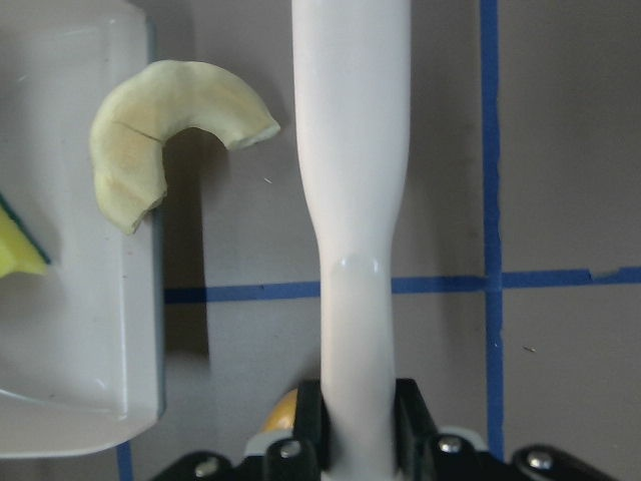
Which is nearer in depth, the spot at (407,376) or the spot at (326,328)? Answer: The spot at (326,328) is nearer the lens.
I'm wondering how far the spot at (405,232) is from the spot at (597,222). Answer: Close to 10.9 cm.
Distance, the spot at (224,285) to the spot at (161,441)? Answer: Roughly 11.5 cm.
